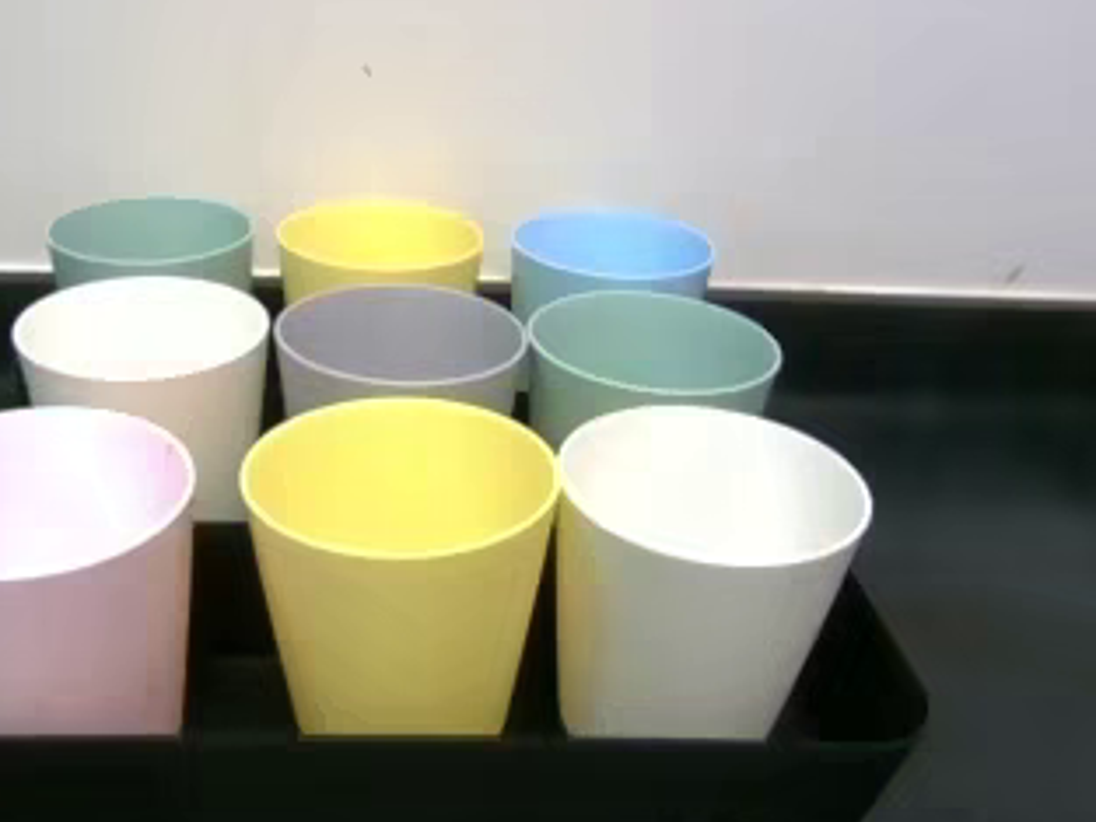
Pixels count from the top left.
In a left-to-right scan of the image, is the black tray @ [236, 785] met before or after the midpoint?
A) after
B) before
B
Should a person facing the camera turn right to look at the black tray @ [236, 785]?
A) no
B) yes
B
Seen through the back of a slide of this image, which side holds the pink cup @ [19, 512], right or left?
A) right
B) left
A
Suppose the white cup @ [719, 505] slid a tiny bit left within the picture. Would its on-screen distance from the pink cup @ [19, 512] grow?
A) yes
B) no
B
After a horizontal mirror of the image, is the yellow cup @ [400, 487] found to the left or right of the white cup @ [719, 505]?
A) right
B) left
A
